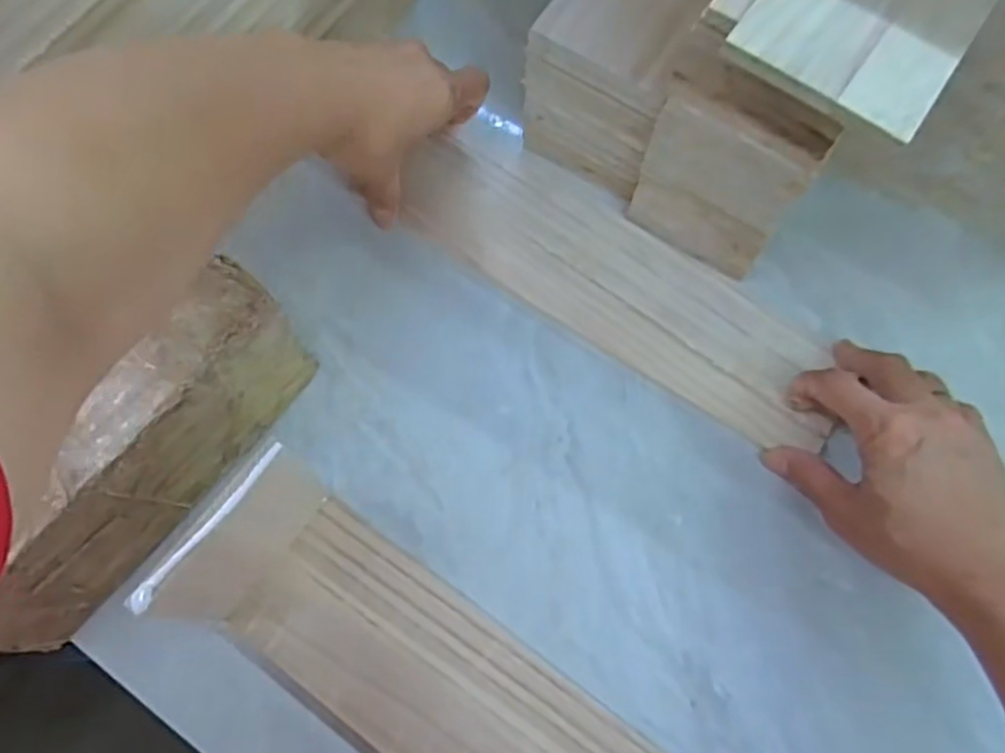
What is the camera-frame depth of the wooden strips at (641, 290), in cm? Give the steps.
Edge pixels: (409, 160), (830, 425)
Real span across the line of sight: about 32.4 cm
Span in the image = sqrt((830 - 409)^2 + (425 - 160)^2) = 497 px
Focal length: about 710 px
Distance from the camera = focal length * real span / span in the image = 710 * 32.4 / 497 = 46.3 cm
